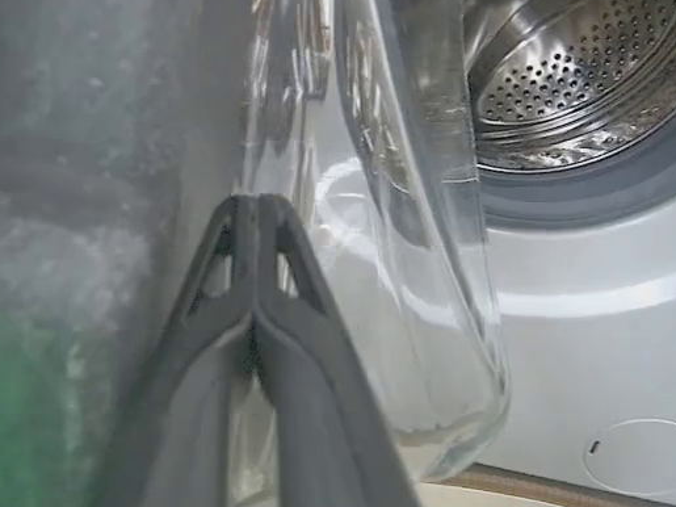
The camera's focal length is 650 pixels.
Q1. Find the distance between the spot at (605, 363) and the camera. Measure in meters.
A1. Close to 0.636 meters.

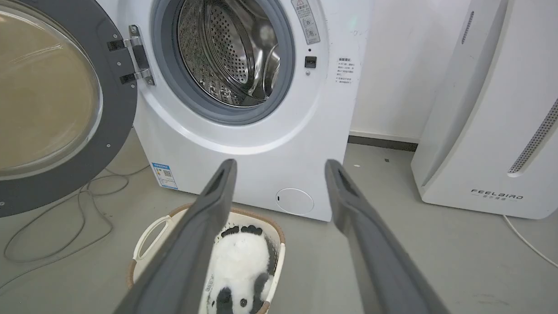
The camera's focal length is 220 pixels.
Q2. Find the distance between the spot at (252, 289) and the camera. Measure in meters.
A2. Close to 0.448 meters.

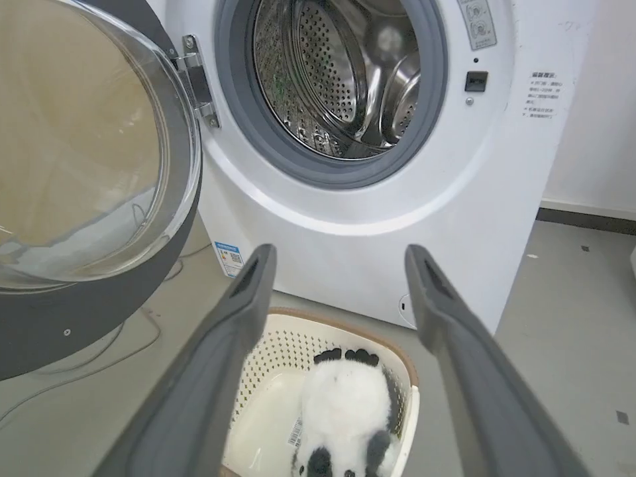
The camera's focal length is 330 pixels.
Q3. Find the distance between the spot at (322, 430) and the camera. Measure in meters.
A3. Close to 0.430 meters.

